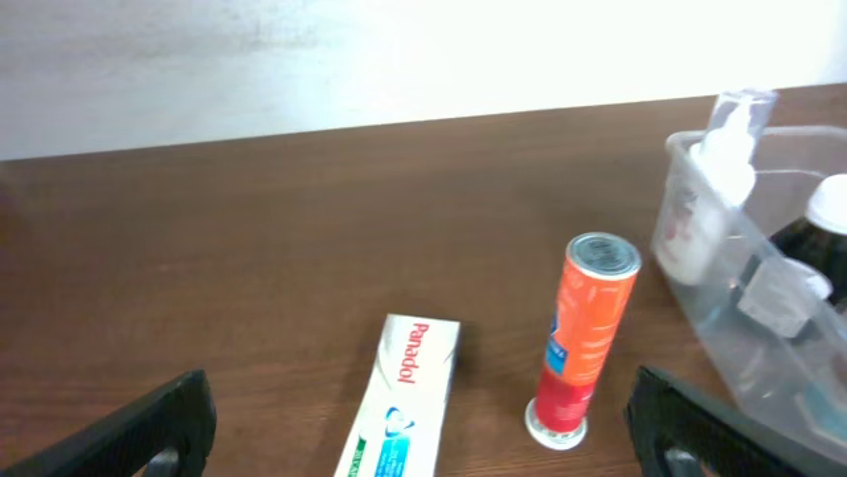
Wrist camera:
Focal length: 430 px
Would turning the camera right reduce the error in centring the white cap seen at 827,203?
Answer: Yes
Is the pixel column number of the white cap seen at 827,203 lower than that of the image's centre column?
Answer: No
